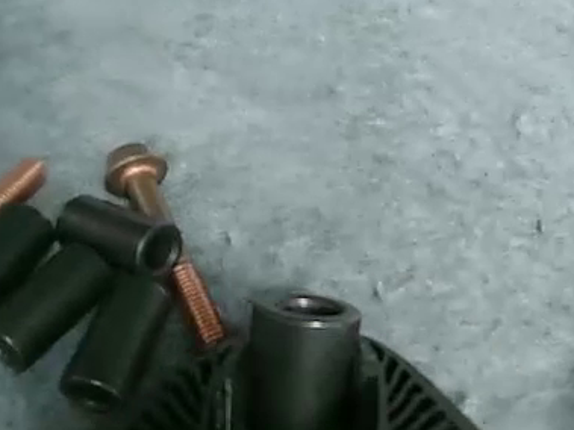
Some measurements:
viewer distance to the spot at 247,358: 4.8 inches.
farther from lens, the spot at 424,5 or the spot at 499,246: The spot at 424,5.
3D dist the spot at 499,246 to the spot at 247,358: 5.7 inches.
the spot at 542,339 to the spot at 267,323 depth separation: 3.9 inches.
